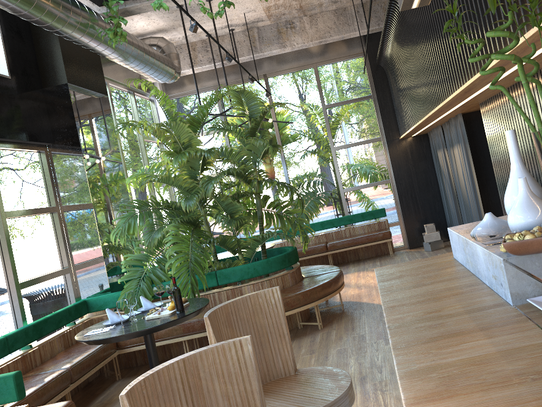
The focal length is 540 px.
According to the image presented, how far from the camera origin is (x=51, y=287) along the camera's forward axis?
6203 millimetres

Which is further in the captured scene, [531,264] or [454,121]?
[454,121]

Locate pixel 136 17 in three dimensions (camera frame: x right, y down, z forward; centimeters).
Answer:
(-194, -269, 801)

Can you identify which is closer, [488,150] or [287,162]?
[488,150]

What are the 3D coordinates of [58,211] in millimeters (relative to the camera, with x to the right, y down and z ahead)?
(-2379, 75, 6500)

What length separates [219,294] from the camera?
619 cm

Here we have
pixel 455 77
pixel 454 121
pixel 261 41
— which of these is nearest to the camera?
pixel 455 77

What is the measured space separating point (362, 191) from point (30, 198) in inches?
232

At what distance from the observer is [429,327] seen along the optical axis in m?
1.65

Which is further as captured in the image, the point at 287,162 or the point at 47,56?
the point at 287,162

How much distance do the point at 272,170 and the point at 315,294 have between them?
4830mm

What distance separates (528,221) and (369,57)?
862cm

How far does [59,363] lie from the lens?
17.2 ft

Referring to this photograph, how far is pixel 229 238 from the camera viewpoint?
6.63m

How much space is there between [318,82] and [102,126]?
4.48m

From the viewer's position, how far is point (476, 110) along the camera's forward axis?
6.54 metres

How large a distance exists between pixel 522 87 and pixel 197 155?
367 cm

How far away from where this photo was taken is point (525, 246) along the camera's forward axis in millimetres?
1570

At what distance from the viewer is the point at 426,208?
9.81 m

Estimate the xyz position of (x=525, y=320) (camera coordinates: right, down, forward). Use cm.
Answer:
(72, 33, 150)

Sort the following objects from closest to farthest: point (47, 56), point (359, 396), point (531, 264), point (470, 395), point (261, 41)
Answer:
1. point (470, 395)
2. point (531, 264)
3. point (359, 396)
4. point (47, 56)
5. point (261, 41)

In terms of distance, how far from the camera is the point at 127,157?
8818 mm

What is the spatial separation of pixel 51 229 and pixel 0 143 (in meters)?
1.15
